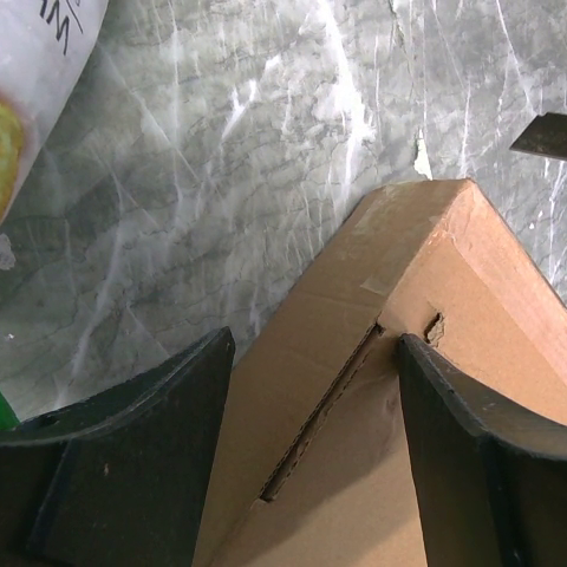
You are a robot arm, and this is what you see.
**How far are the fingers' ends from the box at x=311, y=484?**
About 1.7 in.

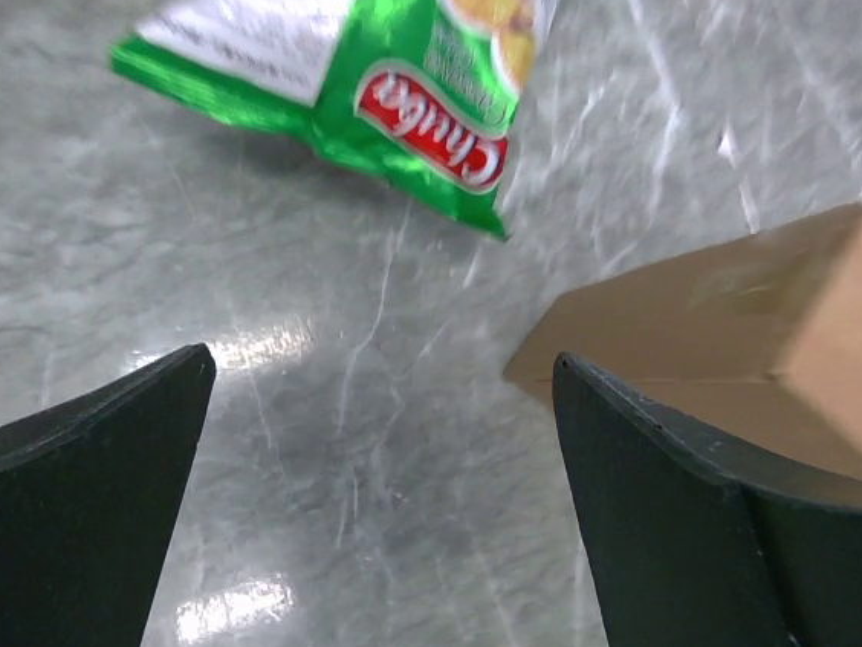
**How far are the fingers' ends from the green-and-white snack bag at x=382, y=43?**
About 5.7 in.

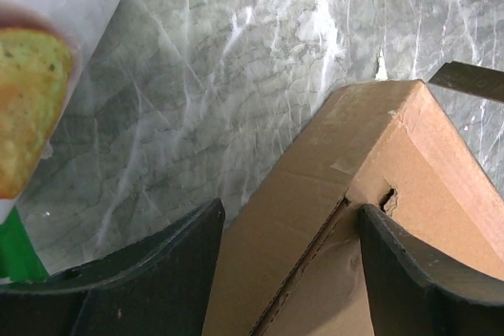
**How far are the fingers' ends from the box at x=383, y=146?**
About 1.8 in.

